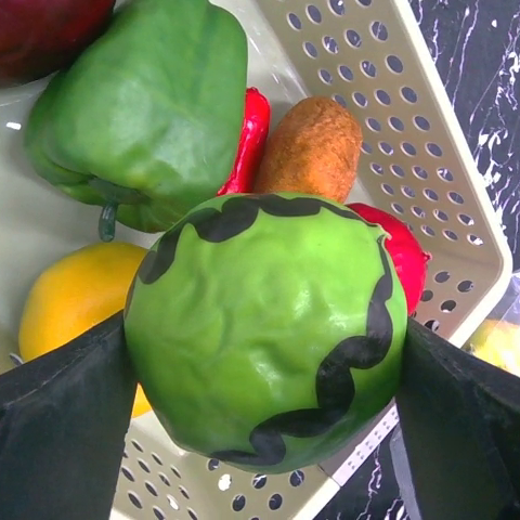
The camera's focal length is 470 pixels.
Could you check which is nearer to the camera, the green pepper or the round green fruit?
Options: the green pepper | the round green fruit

the round green fruit

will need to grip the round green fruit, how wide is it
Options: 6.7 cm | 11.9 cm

6.7 cm

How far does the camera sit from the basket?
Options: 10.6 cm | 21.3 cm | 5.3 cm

21.3 cm

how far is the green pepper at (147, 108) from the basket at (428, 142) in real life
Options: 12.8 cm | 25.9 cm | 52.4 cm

12.8 cm

